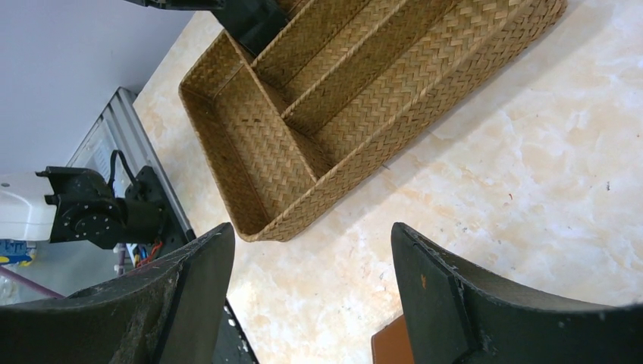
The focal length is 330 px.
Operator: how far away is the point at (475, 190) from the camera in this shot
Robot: 28.6 cm
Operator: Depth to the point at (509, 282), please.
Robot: 8.4 cm
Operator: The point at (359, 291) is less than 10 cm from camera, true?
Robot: No
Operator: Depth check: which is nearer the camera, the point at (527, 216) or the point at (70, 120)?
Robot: The point at (527, 216)
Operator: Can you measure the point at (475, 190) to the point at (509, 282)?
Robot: 22.0 cm
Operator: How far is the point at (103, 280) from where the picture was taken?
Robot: 53.8 cm
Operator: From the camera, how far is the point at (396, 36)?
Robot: 31.5 cm
